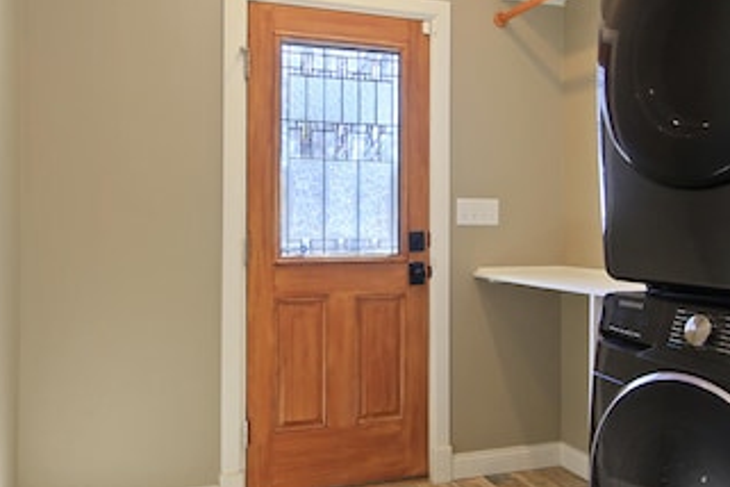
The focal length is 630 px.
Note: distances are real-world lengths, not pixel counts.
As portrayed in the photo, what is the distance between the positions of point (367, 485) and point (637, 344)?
1.77 meters

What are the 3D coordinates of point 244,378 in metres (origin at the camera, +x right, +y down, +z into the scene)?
(-0.49, 0.55, 2.57)

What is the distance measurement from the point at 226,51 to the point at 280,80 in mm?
247

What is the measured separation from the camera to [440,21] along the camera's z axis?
9.24ft

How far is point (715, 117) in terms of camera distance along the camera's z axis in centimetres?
112

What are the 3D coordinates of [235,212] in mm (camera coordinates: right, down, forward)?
(-527, -129, 2537)

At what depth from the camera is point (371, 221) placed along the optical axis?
275cm

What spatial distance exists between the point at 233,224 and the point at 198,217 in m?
0.14

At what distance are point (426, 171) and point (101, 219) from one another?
137 cm

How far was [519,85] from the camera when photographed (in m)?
2.98

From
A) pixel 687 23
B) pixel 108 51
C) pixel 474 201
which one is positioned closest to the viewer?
pixel 687 23

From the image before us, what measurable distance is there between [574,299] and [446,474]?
1.00 meters

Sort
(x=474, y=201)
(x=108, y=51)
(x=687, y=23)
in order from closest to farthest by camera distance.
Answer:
(x=687, y=23)
(x=108, y=51)
(x=474, y=201)

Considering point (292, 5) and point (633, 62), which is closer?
point (633, 62)

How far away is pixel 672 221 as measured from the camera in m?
1.24

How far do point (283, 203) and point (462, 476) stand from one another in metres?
1.48

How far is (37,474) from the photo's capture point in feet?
7.70

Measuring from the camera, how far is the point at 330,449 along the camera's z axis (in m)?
2.71

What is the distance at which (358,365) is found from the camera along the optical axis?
274cm

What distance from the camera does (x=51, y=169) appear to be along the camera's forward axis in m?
2.33

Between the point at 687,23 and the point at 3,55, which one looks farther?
the point at 3,55

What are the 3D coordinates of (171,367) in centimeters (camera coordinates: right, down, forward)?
(-77, 49, 249)
